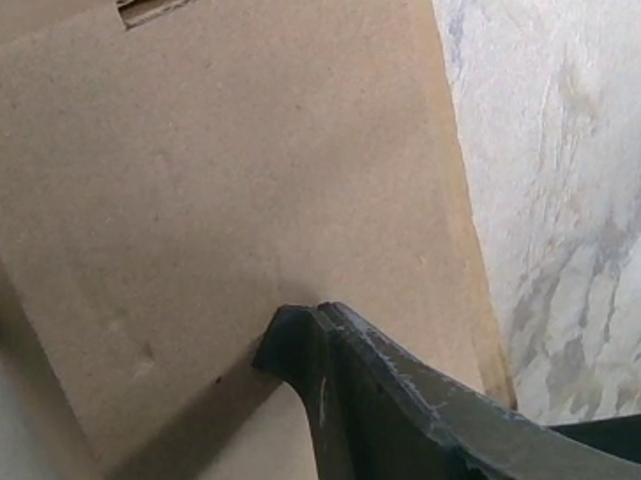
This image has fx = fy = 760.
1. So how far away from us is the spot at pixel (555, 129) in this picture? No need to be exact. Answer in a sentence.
Looking through the camera, the spot at pixel (555, 129) is about 28 centimeters away.
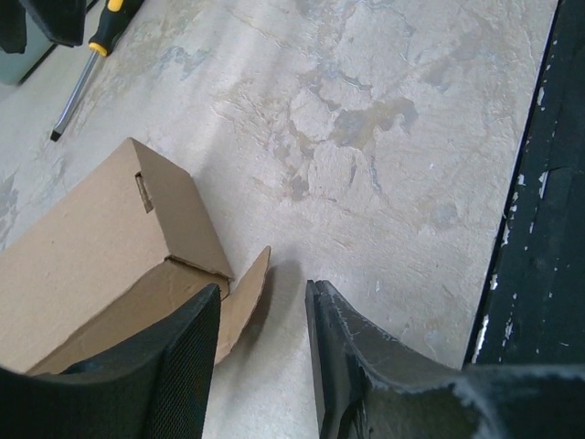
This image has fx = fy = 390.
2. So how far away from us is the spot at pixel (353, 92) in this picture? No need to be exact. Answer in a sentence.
Looking through the camera, the spot at pixel (353, 92) is about 23 centimeters away.
